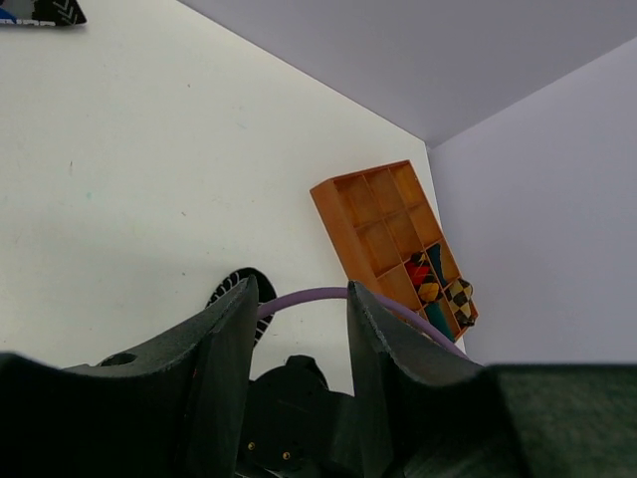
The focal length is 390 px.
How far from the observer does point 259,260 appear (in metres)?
0.526

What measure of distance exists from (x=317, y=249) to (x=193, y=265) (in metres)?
0.205

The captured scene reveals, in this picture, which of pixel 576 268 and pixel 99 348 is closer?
pixel 99 348

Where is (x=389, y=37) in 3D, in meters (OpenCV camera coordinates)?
(0.124, -0.350, 0.662)

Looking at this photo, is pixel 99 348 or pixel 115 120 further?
pixel 115 120

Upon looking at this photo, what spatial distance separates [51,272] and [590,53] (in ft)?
3.071

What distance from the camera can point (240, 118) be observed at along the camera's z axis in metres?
0.581

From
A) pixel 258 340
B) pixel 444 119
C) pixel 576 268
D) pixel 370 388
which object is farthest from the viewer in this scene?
pixel 444 119

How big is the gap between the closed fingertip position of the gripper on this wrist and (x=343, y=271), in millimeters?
483

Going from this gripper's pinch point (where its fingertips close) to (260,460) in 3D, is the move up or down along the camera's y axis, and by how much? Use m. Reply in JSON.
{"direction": "down", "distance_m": 0.098}

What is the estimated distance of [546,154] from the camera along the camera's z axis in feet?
2.581

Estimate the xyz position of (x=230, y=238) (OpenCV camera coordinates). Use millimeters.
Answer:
(-112, -4, 506)

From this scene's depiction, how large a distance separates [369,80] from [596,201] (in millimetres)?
478

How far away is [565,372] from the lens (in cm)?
3.3

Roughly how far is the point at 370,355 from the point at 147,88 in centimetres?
51.3

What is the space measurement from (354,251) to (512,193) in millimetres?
438

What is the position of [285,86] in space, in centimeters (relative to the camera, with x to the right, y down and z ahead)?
(-5.5, -26.9, 67.2)

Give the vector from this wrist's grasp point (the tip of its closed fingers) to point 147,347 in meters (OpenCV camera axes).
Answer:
(-0.031, 0.005, -0.066)

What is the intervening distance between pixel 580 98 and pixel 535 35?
6.72 inches

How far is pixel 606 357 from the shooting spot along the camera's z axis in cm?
65.6

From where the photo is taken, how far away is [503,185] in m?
0.844

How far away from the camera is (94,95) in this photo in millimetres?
441

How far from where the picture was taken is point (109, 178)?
0.425m

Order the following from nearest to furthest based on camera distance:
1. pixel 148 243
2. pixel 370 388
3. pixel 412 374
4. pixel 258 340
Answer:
pixel 412 374, pixel 370 388, pixel 148 243, pixel 258 340

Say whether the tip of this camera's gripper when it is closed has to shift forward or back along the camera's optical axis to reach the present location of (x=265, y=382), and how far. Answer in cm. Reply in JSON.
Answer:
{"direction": "forward", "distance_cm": 8.1}

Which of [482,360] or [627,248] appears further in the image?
[482,360]

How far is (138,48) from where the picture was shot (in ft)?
1.640
